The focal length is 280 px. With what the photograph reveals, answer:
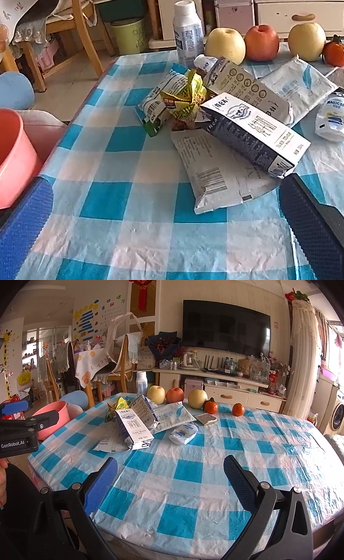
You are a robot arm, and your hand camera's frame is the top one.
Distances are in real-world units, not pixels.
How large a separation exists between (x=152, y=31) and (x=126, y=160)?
4.577ft

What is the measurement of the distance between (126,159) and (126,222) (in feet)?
0.334

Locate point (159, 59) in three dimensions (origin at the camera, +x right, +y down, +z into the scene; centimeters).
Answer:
(-2.8, -17.9, 60.6)

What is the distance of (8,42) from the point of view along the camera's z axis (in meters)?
1.186

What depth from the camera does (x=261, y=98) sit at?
354mm

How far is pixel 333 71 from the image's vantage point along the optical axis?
442mm

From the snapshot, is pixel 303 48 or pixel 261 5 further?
pixel 261 5

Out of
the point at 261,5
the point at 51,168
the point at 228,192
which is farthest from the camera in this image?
the point at 261,5

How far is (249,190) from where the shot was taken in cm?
28.5

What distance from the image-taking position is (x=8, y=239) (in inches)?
2.94

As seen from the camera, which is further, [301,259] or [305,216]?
[301,259]

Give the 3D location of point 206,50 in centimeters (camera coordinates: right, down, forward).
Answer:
(6.7, -16.8, 50.9)

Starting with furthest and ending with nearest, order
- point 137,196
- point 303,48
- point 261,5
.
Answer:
point 261,5 > point 303,48 > point 137,196

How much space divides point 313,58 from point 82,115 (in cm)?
45.3

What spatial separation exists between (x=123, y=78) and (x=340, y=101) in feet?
1.370

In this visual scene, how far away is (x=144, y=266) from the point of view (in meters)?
0.255

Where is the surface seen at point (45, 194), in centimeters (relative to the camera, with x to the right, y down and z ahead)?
(-5.1, 2.4, 10.4)

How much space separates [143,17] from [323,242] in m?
1.697

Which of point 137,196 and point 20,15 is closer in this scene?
point 137,196

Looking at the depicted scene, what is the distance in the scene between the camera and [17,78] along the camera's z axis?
0.720 metres

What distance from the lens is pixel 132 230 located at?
11.37 inches

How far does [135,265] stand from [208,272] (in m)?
0.070

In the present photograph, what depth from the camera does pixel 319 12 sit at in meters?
1.320
